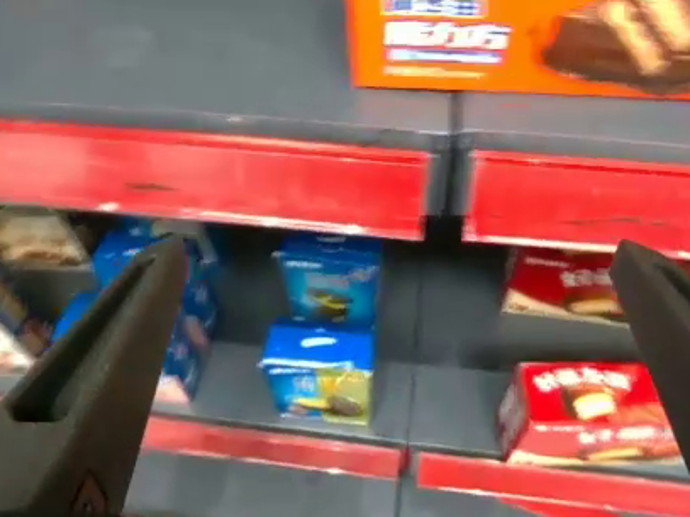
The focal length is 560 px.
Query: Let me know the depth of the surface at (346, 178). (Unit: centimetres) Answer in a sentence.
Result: I'd say 24.1 centimetres.
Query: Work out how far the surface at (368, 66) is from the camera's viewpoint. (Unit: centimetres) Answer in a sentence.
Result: The camera is 24.6 centimetres from the surface at (368, 66).
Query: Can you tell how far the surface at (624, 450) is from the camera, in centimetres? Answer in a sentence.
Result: The depth is 47.0 centimetres.
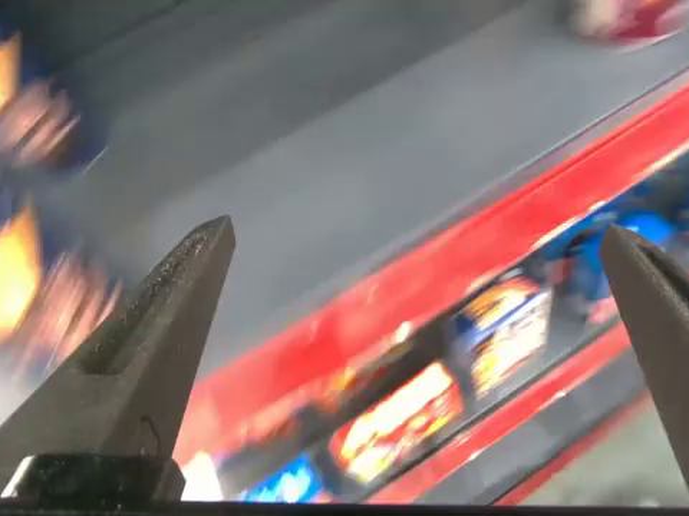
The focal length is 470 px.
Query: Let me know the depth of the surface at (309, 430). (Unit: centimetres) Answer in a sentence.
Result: I'd say 60.8 centimetres.
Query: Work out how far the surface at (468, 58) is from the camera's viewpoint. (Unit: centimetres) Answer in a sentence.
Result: The camera is 33.5 centimetres from the surface at (468, 58).
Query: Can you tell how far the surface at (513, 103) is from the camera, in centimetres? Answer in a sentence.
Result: The depth is 29.8 centimetres.
